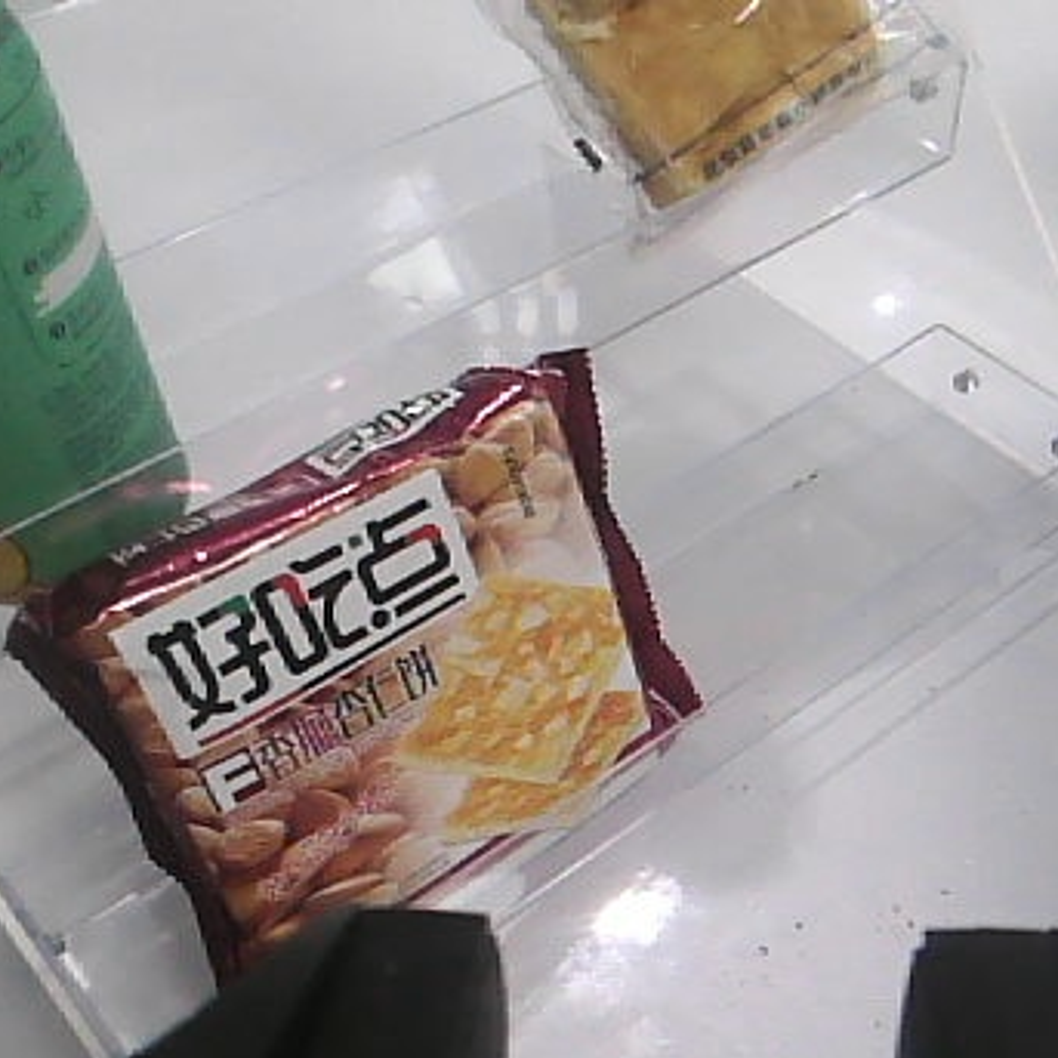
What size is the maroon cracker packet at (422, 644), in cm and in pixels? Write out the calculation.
Actual size ~ 13.8 cm
Edges: (127, 801), (624, 539)
Size in pixels = sqrt((624 - 127)**2 + (801 - 539)**2) = 562 px
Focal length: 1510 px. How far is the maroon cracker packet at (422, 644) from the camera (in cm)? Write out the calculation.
Distance = focal length * actual size / size in pixels = 1510 * 13.8 / 562 = 37.1 cm
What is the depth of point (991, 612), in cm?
48.8
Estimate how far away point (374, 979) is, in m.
0.107
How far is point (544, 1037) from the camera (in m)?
0.392
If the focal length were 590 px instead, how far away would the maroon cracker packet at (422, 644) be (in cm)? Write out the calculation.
Distance = focal length * actual size / size in pixels = 590 * 13.8 / 562 = 14.5 cm
